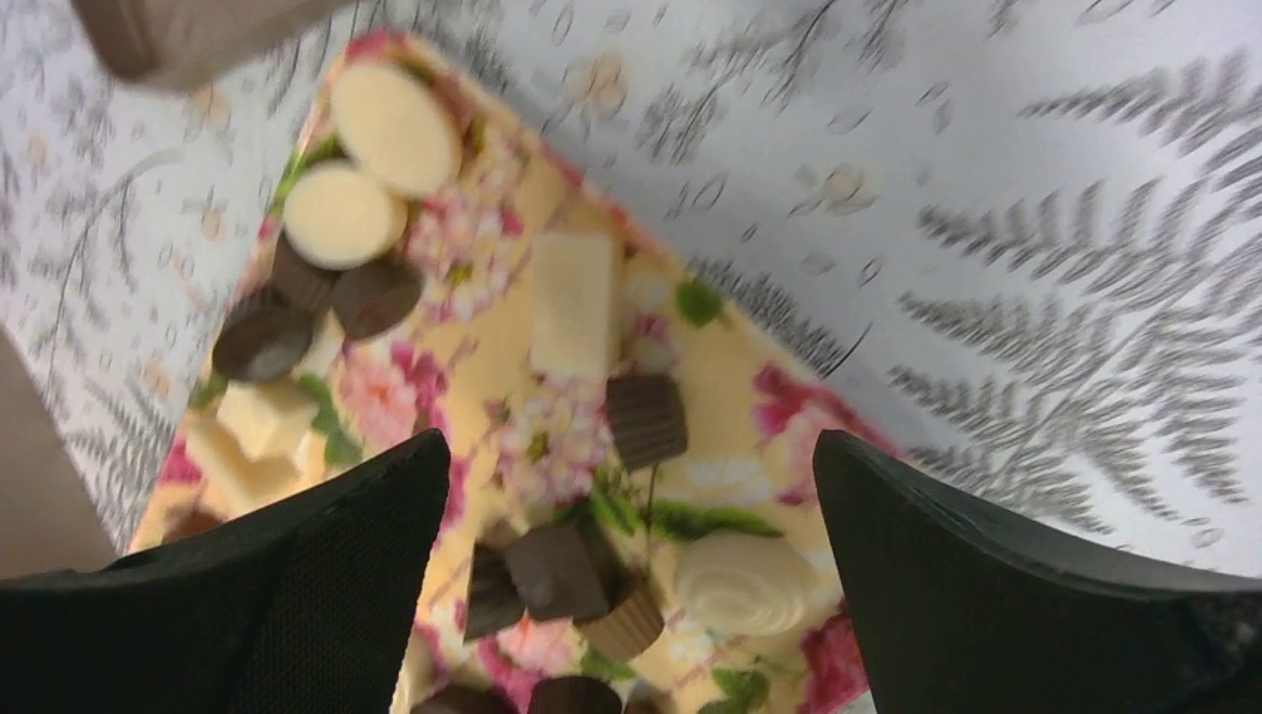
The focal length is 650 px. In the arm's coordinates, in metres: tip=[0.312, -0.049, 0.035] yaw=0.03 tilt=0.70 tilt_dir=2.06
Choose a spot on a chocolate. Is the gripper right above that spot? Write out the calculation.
Chocolate: pixel (642, 394)
Spot straight below the gripper: (654, 423)
Gap right in the picture ~ -0.004 m
Gap up in the picture ~ 0.006 m
Picture right, in the arm's axes = (cos(yaw), sin(yaw)) = (cos(0.03), sin(0.03)) = (1.000, 0.030)
Picture up, in the arm's axes = (-sin(yaw), cos(yaw)) = (-0.030, 1.000)
Move = gap right * picture right + gap up * picture up = -0.004 * (1.000, 0.030) + 0.006 * (-0.030, 1.000) = (-0.004, 0.006) m
Goal = tip + move = (0.312, -0.049) + (-0.004, 0.006) = (0.308, -0.043) m
Length of the move = sqrt((-0.004)**2 + 0.006**2) = 0.007 m
Lined up (within 0.02 m)? 0.007 < 0.02, so yes
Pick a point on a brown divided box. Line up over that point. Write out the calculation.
Brown divided box: pixel (168, 43)
Spot straight below the gripper: (654, 423)
Gap right in the picture ~ -0.171 m
Gap up in the picture ~ 0.105 m
Picture right, in the arm's axes = (cos(yaw), sin(yaw)) = (cos(0.03), sin(0.03)) = (1.000, 0.030)
Picture up, in the arm's axes = (-sin(yaw), cos(yaw)) = (-0.030, 1.000)
Move = gap right * picture right + gap up * picture up = -0.171 * (1.000, 0.030) + 0.105 * (-0.030, 1.000) = (-0.174, 0.100) m
Goal = tip + move = (0.312, -0.049) + (-0.174, 0.100) = (0.138, 0.051) m
Length of the move = sqrt((-0.174)**2 + 0.100**2) = 0.201 m
Lined up before the move (within 0.02 m)? 0.201 >= 0.02, so no
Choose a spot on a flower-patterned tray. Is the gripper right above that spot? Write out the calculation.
Flower-patterned tray: pixel (439, 375)
Spot straight below the gripper: (654, 423)
Gap right in the picture ~ -0.074 m
Gap up in the picture ~ 0.002 m
Picture right, in the arm's axes = (cos(yaw), sin(yaw)) = (cos(0.03), sin(0.03)) = (1.000, 0.030)
Picture up, in the arm's axes = (-sin(yaw), cos(yaw)) = (-0.030, 1.000)
Move = gap right * picture right + gap up * picture up = -0.074 * (1.000, 0.030) + 0.002 * (-0.030, 1.000) = (-0.074, 0.000) m
Goal = tip + move = (0.312, -0.049) + (-0.074, 0.000) = (0.238, -0.049) m
Length of the move = sqrt((-0.074)**2 + 0.000**2) = 0.074 m
Lined up (within 0.02 m)? 0.074 >= 0.02, so no
